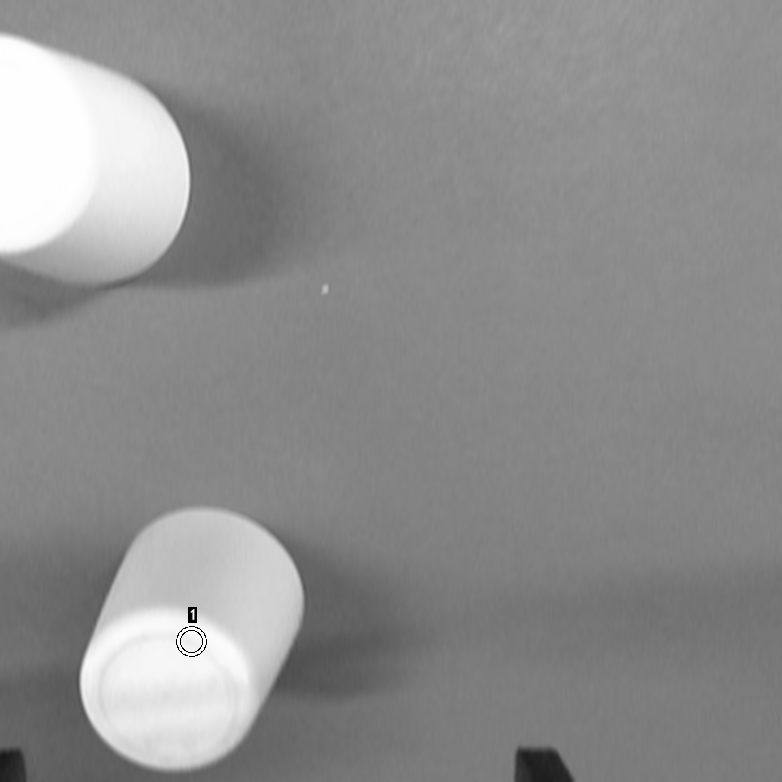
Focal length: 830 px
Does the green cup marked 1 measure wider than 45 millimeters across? yes
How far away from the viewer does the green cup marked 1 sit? I'd estimate 252 millimeters.
